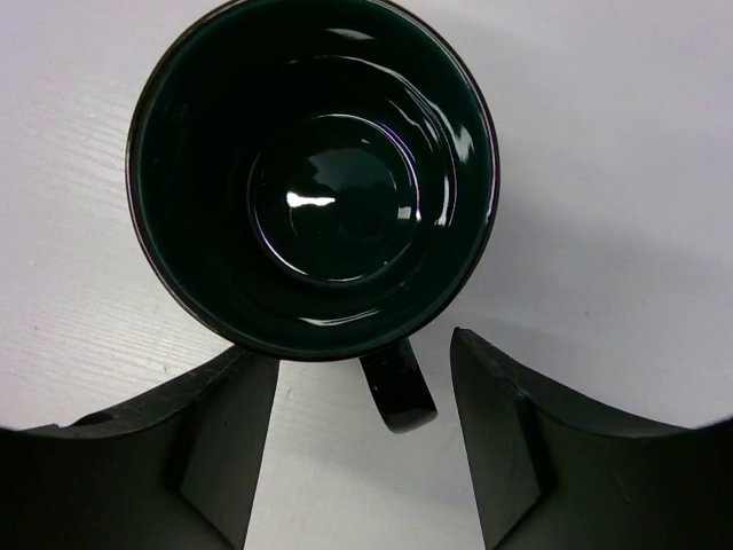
Operator: Find: distance between gripper tips and the dark green mug at column 314, row 154. Reply in plain English.
Robot: I estimate 7 cm.
